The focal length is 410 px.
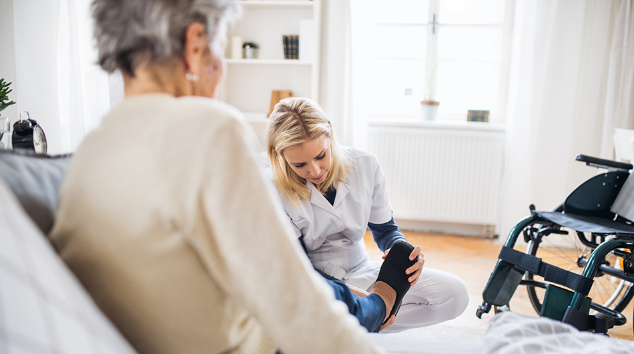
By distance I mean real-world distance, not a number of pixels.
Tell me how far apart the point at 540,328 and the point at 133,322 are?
0.66 metres

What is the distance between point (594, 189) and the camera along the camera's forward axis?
1.85m

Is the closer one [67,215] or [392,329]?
[67,215]

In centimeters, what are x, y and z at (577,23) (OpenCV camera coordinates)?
(180, -106, 280)

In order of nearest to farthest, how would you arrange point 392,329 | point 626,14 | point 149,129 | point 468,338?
point 149,129, point 392,329, point 468,338, point 626,14

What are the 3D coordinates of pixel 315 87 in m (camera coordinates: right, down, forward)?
(-0.01, -0.66, 3.02)

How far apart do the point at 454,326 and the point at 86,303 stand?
1.83m

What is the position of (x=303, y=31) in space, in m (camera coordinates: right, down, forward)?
(-0.10, -1.06, 2.96)

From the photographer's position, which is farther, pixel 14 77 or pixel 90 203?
pixel 14 77

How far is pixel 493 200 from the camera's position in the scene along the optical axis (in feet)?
10.0

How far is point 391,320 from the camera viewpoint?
1073 millimetres

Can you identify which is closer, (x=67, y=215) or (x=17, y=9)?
(x=67, y=215)

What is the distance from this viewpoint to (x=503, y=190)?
9.91 ft

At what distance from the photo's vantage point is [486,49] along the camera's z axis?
3.23 meters

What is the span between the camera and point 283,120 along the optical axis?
1.35 metres

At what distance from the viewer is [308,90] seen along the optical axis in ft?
10.6

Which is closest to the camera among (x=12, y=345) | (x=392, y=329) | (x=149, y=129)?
(x=12, y=345)

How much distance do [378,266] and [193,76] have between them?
109 cm

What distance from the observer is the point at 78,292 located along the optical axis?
449 mm

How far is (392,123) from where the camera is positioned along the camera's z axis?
3.10 metres

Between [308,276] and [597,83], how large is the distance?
3179mm

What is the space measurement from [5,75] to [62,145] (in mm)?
486

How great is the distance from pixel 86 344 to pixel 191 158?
0.22 meters
